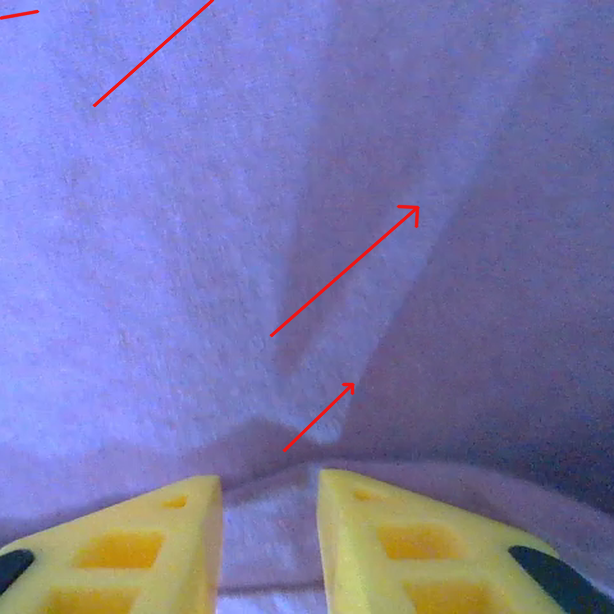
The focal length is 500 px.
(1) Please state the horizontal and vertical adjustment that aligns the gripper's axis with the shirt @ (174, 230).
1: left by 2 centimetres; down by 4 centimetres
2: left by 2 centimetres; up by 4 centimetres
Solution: 2
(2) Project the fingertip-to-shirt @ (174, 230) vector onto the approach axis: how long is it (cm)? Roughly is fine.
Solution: 2 centimetres
